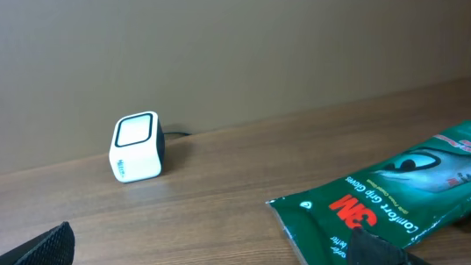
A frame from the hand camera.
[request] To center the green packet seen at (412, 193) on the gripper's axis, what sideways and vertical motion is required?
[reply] It's 21.5 centimeters to the right and 11.0 centimeters down in the gripper's frame.
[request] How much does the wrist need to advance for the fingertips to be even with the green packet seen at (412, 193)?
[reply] 17.8 centimeters more.
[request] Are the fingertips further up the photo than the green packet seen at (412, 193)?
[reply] No.
